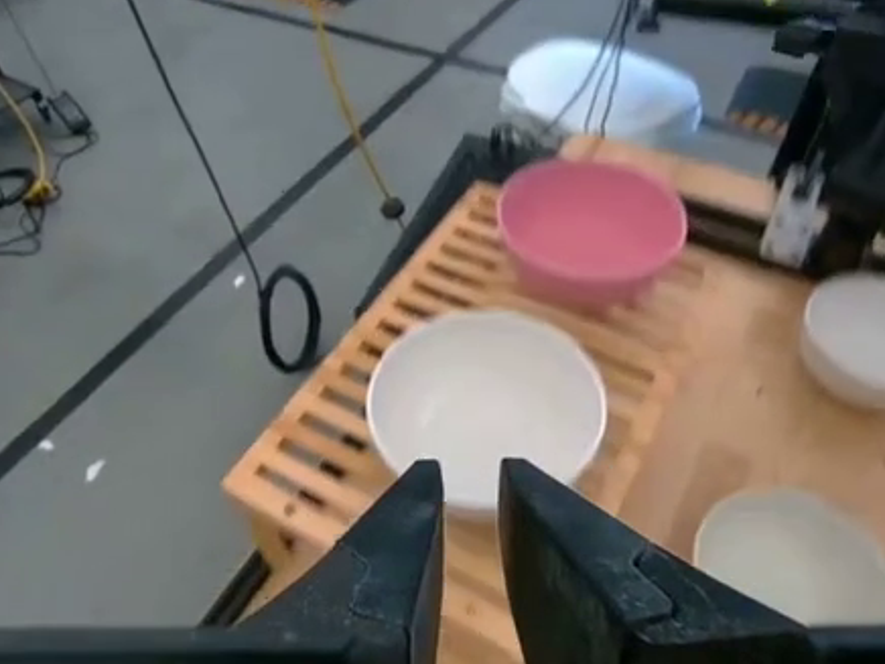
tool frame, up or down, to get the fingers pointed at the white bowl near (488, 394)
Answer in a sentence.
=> In the gripper's frame, pointing straight at the white bowl near (488, 394) requires the gripper to move down.
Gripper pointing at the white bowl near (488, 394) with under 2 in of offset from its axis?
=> no
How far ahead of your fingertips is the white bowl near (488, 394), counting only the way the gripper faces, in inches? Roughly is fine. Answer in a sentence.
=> The gripper's remaining advance to be level with the white bowl near (488, 394) is 13 in.
